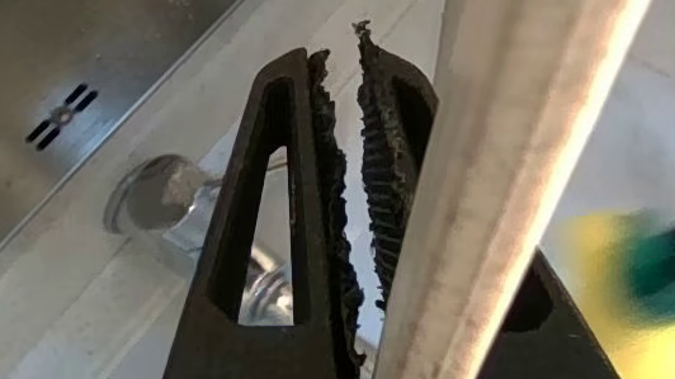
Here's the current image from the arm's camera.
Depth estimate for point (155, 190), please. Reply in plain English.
From the lens, point (155, 190) is about 44.7 cm away.
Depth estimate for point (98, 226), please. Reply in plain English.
From the lens, point (98, 226) is about 47.7 cm away.
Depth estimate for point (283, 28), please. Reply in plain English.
From the lens, point (283, 28) is about 55.9 cm away.
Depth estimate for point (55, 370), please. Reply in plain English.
From the lens, point (55, 370) is about 48.9 cm away.
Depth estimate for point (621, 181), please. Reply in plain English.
From the lens, point (621, 181) is about 58.9 cm away.
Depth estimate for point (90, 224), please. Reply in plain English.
From the lens, point (90, 224) is about 47.2 cm away.
